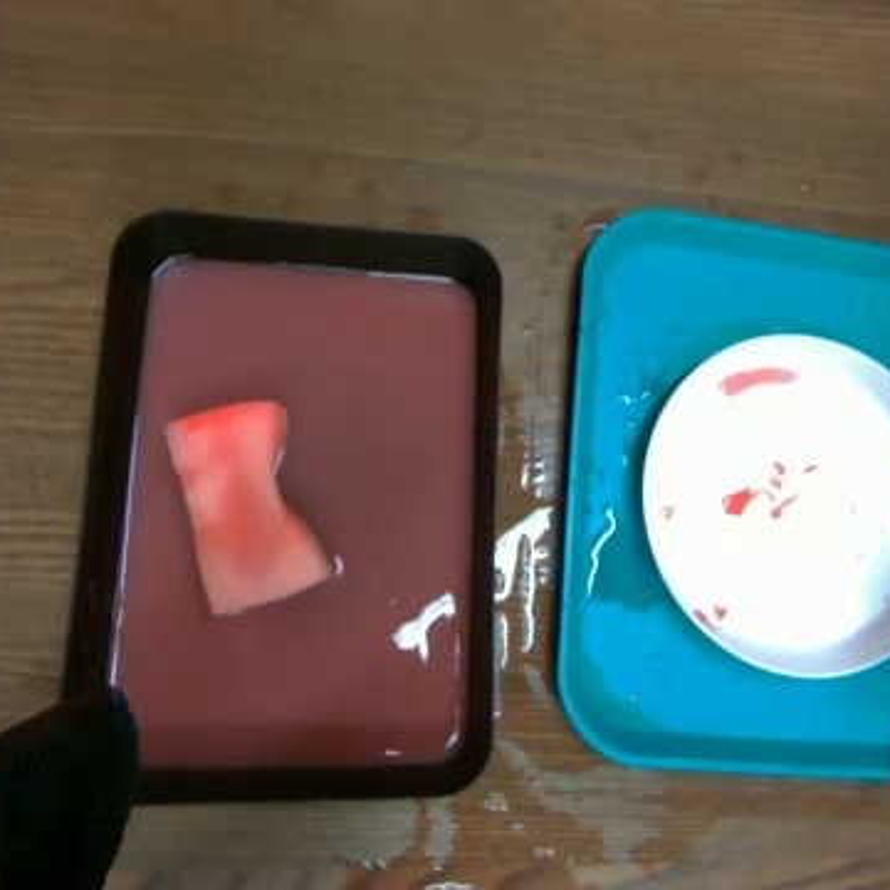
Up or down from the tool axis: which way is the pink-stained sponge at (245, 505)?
down

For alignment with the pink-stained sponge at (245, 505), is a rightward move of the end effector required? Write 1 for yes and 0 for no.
0

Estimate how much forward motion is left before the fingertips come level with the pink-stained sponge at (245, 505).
25.2 cm

